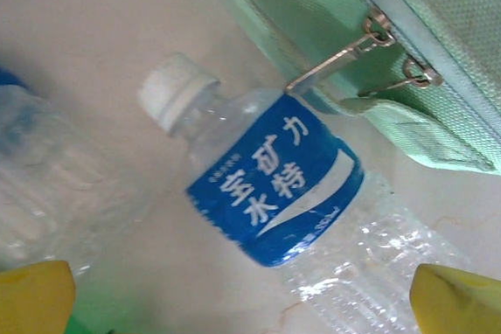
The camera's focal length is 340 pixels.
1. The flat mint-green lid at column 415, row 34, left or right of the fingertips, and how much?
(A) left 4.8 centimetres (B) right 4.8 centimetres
B
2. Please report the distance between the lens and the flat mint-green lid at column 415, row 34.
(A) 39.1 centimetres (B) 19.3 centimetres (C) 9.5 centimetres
C
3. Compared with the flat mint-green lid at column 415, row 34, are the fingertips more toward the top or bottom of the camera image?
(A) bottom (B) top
A
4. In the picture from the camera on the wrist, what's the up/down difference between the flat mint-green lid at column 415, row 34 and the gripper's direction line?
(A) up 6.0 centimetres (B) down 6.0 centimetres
A
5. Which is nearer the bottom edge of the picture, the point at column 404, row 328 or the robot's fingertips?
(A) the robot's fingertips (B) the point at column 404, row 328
B
